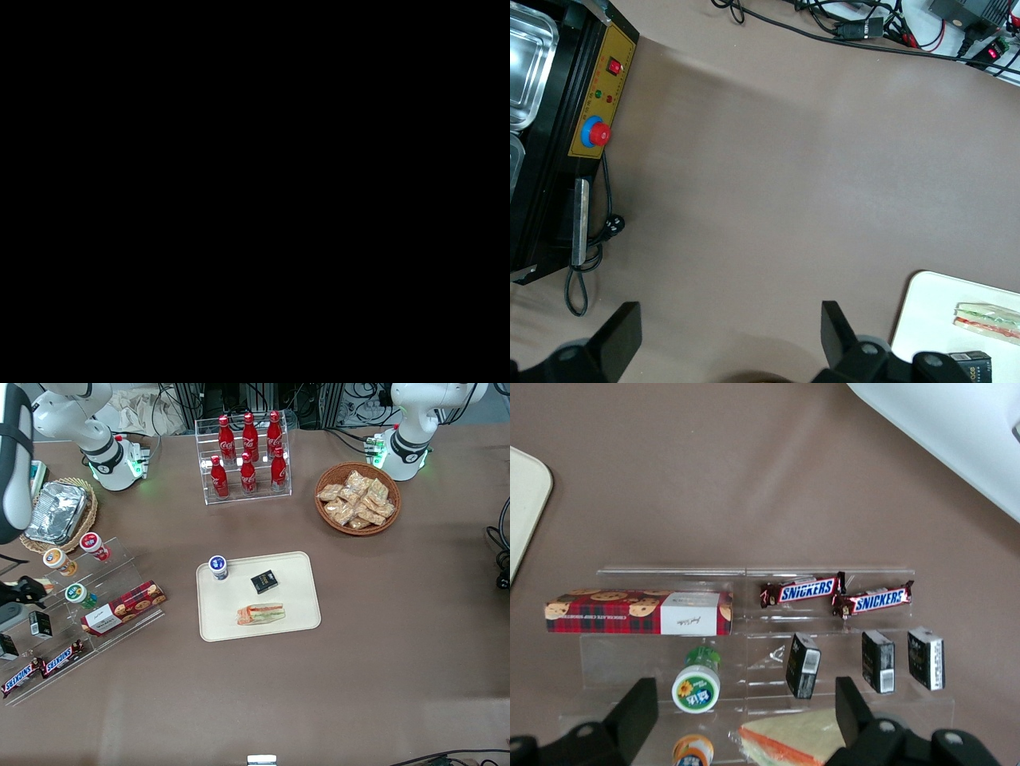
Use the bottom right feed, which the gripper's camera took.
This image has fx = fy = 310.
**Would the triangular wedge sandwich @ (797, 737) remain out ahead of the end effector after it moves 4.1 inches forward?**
Yes.

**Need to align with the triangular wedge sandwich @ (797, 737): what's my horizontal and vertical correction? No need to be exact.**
2 inches right, 6 inches down.

